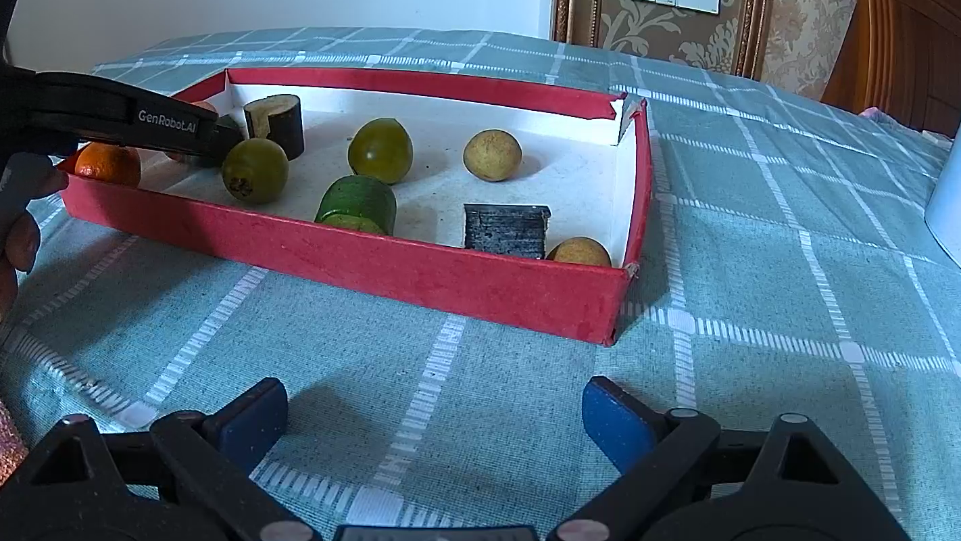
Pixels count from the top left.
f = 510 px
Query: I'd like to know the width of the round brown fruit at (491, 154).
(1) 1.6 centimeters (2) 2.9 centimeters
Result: 2
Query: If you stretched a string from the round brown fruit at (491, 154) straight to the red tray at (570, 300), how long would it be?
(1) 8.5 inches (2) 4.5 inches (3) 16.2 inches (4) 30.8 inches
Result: 2
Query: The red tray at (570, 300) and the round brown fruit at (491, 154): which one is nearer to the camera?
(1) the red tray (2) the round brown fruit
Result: 1
